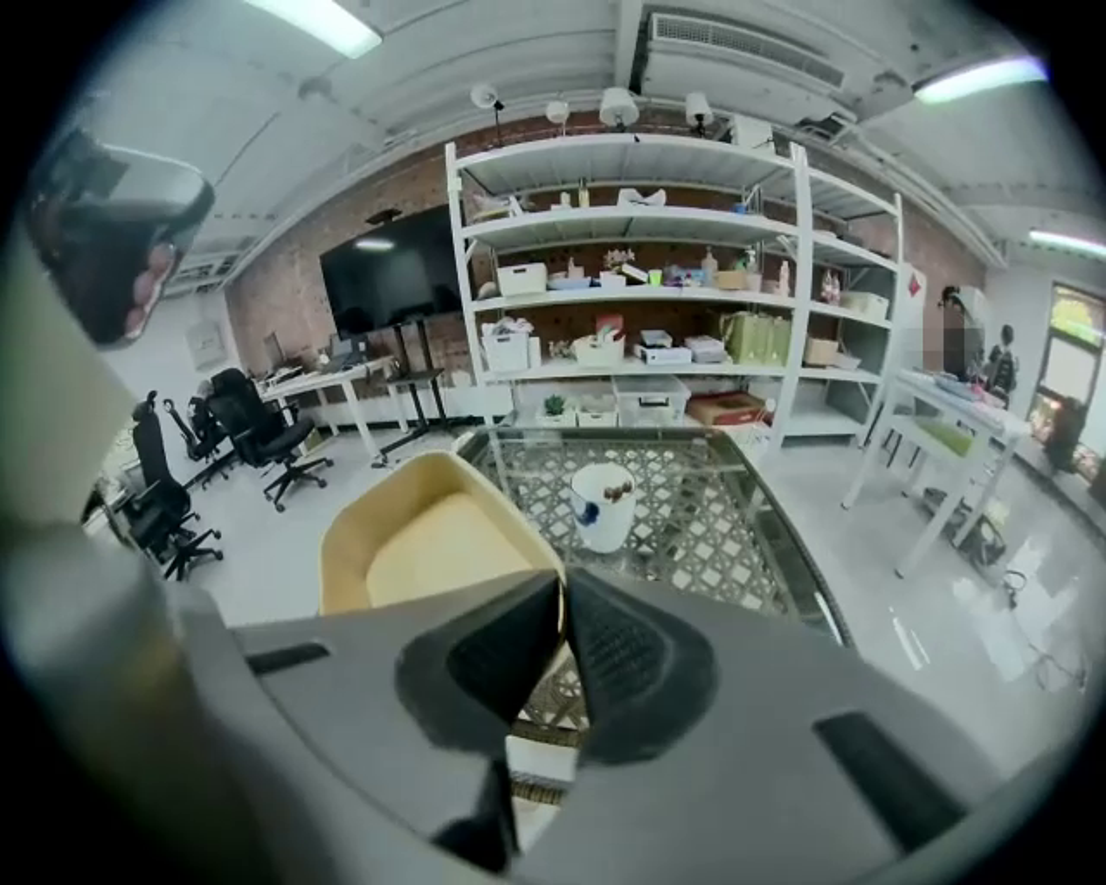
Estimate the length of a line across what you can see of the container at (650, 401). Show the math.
True size ≈ 39.2 cm
Opposite edges: (617, 401), (686, 401)
Apparent size = 686 − 617 = 69 px
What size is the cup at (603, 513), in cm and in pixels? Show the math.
True size ≈ 10.8 cm
Opposite edges: (603, 464), (603, 552)
Apparent size = 552 − 464 = 88 px
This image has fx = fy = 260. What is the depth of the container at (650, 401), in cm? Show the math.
Depth = focal length × true size / apparent size = 260 × 39.2 / 69 = 147.7 cm
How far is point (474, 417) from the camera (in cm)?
246.7
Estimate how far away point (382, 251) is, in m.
1.341
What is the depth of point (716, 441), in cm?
52.8
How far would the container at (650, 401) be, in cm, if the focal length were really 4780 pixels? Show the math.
Depth = focal length × true size / apparent size = 4780 × 39.2 / 69 = 2715.6 cm
